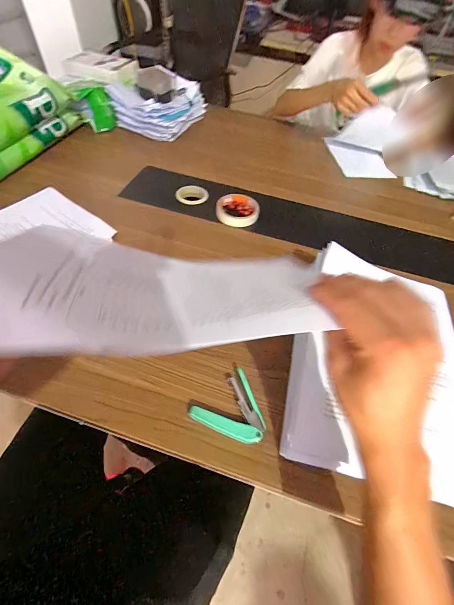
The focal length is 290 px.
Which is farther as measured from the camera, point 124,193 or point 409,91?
point 409,91

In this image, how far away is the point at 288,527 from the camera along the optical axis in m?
0.895

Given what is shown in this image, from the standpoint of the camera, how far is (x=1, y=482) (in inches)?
18.63

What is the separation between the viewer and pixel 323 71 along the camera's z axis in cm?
88.0

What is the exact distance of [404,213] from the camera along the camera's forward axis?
0.660 m

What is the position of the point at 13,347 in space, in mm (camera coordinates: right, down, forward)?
(-121, 26, 163)

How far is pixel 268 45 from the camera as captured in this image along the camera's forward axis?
1.432 meters

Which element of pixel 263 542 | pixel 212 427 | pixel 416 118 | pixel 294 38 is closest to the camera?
pixel 212 427

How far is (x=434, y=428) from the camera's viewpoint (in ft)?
1.118

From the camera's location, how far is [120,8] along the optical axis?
74.29 inches

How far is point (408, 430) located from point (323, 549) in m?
0.922

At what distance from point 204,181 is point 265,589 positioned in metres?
1.111

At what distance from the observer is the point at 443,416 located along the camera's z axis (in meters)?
0.346

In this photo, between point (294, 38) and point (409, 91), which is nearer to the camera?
point (409, 91)

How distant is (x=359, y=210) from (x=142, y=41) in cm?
168.7

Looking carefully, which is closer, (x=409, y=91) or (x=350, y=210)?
(x=350, y=210)

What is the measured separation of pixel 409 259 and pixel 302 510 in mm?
826

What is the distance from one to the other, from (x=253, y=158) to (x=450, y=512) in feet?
2.542

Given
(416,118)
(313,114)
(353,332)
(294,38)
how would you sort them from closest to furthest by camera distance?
(353,332) < (416,118) < (313,114) < (294,38)

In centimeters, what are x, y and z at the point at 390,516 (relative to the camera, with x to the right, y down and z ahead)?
(11.6, 15.1, 20.4)

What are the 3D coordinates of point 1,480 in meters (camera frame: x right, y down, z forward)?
(-0.374, 0.295, 0.477)

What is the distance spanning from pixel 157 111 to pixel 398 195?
24.54 inches

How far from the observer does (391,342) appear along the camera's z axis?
186 mm
